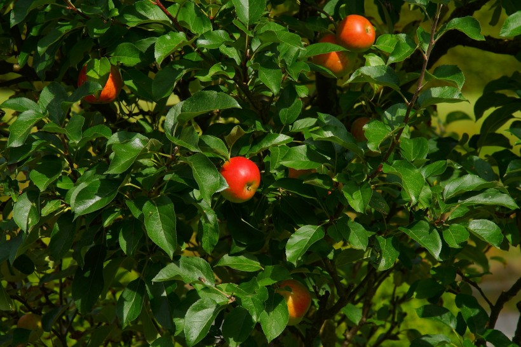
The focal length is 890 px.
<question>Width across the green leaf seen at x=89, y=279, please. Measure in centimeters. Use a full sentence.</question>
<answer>The true width of the green leaf seen at x=89, y=279 is 4.8 cm.</answer>
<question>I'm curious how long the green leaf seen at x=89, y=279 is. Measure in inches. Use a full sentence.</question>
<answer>The longest side of the green leaf seen at x=89, y=279 is approximately 4.4 in.</answer>
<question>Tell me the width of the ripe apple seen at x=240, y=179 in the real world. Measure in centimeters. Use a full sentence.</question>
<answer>The ripe apple seen at x=240, y=179 has a width of 6.6 cm.</answer>
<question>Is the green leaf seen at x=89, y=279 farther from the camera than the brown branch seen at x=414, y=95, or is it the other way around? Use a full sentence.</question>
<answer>Comparing how far the green leaf seen at x=89, y=279 and the brown branch seen at x=414, y=95 are from the camera, the farther is the green leaf.</answer>
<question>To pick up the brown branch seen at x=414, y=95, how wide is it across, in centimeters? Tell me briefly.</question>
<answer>The brown branch seen at x=414, y=95 is roughly 0.6 cm across.</answer>
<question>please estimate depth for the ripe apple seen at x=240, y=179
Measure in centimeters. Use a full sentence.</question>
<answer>Relative to the camera, the ripe apple seen at x=240, y=179 sits at a depth of 127.3 cm.</answer>
